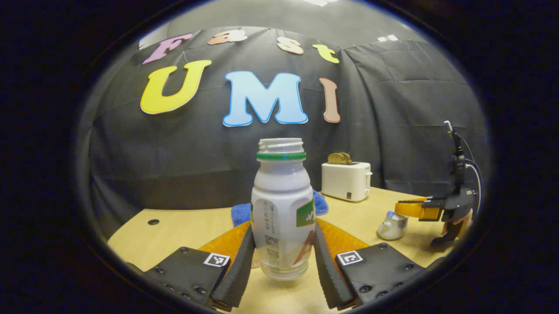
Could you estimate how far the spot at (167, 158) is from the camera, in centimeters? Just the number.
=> 44.1
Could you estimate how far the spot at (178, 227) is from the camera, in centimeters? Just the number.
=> 32.4
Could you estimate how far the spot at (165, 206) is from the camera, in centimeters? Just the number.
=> 44.1
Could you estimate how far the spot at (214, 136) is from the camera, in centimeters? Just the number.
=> 50.6
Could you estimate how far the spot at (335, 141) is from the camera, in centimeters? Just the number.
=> 70.4
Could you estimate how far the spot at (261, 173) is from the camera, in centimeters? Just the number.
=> 10.0
